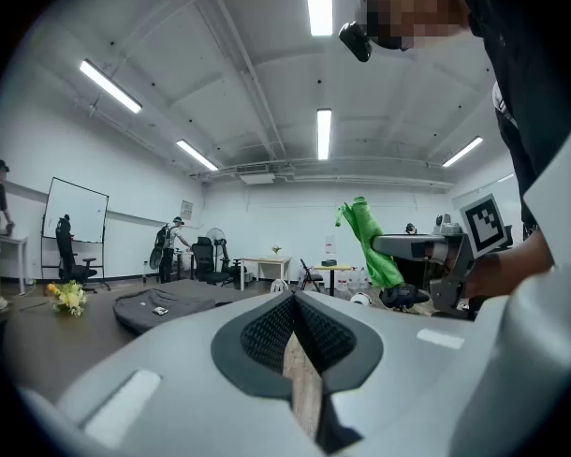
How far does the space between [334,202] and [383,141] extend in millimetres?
1990

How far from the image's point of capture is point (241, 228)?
4057mm

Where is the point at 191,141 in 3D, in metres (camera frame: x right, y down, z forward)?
(-2.116, -1.909, 2.521)

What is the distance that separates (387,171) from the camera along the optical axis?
3263 mm

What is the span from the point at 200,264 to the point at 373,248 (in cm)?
271.6

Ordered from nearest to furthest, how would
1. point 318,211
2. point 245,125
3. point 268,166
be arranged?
point 245,125 < point 268,166 < point 318,211

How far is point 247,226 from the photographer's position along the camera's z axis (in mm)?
4032

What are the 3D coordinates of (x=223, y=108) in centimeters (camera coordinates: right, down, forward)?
(-114.7, -216.1, 196.0)

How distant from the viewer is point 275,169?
3529 mm

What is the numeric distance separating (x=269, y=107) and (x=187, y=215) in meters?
3.677

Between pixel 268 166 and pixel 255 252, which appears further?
pixel 255 252

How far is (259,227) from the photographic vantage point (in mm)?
3958

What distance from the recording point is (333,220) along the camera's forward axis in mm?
3590

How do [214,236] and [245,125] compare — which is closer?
[245,125]

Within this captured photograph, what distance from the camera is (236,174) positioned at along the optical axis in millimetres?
4107

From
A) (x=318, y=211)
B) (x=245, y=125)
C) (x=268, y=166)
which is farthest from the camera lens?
(x=318, y=211)

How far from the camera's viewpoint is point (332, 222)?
3.590m

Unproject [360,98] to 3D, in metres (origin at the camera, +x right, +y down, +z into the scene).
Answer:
(1.283, -2.231, 1.702)

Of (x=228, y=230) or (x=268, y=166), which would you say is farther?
(x=228, y=230)

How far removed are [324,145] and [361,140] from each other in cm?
146.5

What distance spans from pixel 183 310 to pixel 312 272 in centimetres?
311.2

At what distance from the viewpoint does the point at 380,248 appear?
16.9cm

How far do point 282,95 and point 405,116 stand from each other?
7.902 ft
